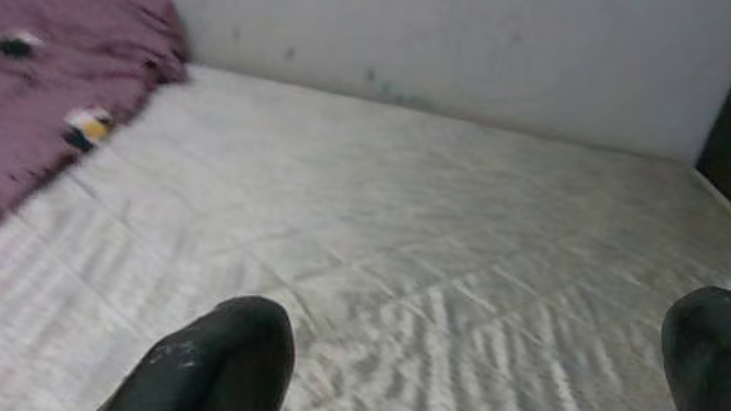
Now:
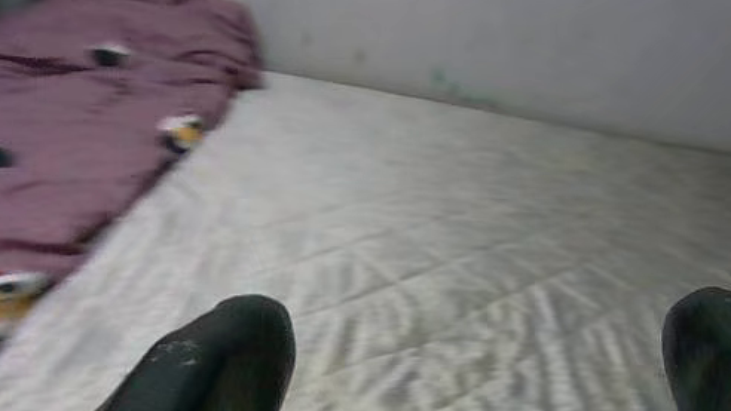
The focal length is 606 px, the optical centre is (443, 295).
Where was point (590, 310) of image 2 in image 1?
[485, 312]
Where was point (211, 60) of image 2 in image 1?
[131, 53]
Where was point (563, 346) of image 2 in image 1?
[451, 347]
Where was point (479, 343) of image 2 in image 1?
[366, 344]
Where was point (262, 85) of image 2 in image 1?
[185, 79]
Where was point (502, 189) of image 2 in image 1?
[419, 189]
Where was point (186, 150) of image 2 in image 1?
[92, 146]
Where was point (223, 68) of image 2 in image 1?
[144, 62]
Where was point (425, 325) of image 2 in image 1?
[314, 326]
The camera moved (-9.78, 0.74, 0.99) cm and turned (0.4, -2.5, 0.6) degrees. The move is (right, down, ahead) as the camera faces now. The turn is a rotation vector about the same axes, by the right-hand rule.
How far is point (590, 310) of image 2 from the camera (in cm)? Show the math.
In image 1: (485, 312)
Lens distortion: small
Corrected for the turn = (485, 312) rotated by (-0.4, 2.5, -0.6) degrees = (512, 316)
Shift in x = 512 − 590 = -78 px
Pixels from centre = 512 − 443 = 69 px
Depth = (focal length × move right − pixels from centre × move ahead) ÷ shift = (606 × (-9.78) − 69 × 0.99) ÷ (-78) = (-5926.68 − 68.31) ÷ (-78) = -5994.99 ÷ (-78) = 76.9 cm
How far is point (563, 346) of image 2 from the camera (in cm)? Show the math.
In image 1: (451, 347)
Lens distortion: small
Corrected for the turn = (451, 347) rotated by (-0.4, 2.5, -0.6) degrees = (478, 351)
Shift in x = 478 − 563 = -85 px
Pixels from centre = 478 − 443 = 35 px
Depth = (focal length × move right − pixels from centre × move ahead) ÷ shift = (606 × (-9.78) − 35 × 0.99) ÷ (-85) = (-5926.68 − 34.65) ÷ (-85) = -5961.33 ÷ (-85) = 70.1 cm
